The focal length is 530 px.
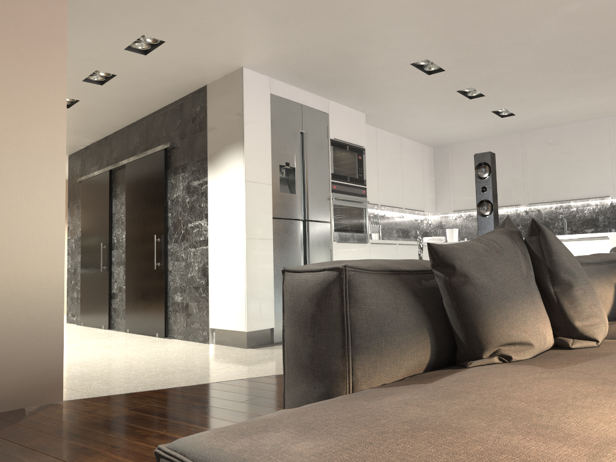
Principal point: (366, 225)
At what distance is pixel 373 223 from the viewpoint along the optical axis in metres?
6.97

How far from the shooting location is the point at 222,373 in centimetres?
352

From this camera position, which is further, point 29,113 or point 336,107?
point 336,107

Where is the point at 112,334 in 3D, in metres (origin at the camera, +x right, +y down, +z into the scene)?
(-2.89, 1.24, 6.04)

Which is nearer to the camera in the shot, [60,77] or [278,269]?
[60,77]

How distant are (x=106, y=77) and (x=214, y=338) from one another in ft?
8.75

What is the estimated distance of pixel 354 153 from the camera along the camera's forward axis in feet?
19.9

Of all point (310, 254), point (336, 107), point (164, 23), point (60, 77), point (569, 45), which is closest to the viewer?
point (60, 77)

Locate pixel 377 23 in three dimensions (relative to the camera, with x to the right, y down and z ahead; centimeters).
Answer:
(9, -152, 399)

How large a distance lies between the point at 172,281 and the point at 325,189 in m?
1.85

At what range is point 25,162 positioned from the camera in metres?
2.84

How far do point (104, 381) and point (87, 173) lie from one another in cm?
491

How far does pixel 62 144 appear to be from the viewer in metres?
2.98

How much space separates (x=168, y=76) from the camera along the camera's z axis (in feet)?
16.1

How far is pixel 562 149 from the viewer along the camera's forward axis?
280 inches

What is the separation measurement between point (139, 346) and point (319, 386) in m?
4.27

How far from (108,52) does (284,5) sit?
5.59 feet

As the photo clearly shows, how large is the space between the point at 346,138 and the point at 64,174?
11.1 ft

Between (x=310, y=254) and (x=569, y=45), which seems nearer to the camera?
(x=569, y=45)

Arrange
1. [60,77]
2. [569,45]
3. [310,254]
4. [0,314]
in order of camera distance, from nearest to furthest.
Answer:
[0,314], [60,77], [569,45], [310,254]

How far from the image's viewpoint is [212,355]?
14.0ft

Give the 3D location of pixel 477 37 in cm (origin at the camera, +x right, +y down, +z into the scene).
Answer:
(90, -153, 429)

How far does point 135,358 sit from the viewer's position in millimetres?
4248
